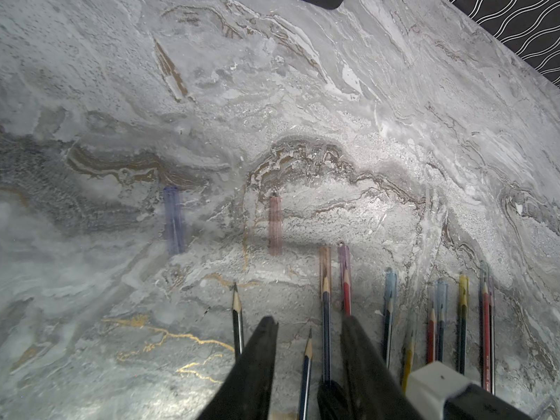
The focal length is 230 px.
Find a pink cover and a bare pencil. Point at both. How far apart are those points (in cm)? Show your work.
Pink cover: at (275, 225), depth ~ 20.7 cm
Bare pencil: at (307, 364), depth ~ 19.9 cm
Offset in the image plane ~ 11.3 cm
Depth offset = 20.7 - 19.9 = 0.8 cm
Total distance = sqrt(offset in the image plane**2 + depth offset**2) = sqrt(11.3**2 + 0.8**2) = 11.3 cm
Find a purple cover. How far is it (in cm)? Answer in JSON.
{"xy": [173, 218], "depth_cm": 17.4}
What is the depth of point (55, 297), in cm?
14.2
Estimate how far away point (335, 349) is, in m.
0.21
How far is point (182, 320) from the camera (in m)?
0.17
